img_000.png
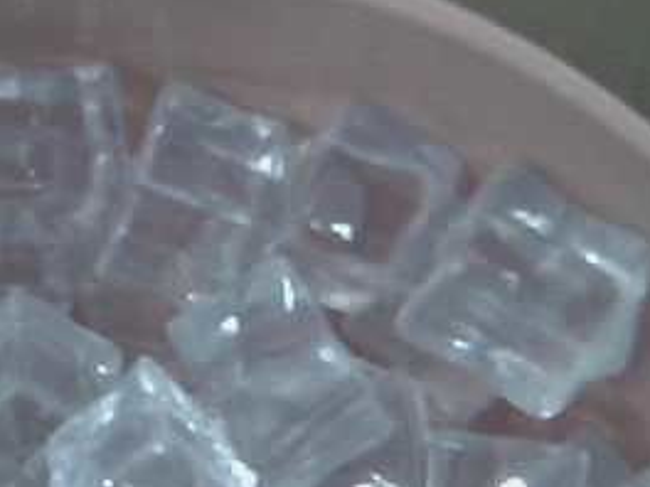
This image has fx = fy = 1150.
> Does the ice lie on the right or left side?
right
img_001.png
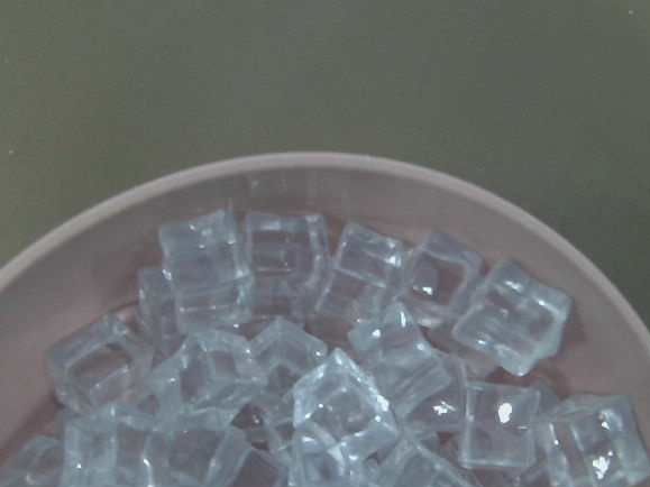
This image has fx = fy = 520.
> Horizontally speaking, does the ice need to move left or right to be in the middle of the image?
left
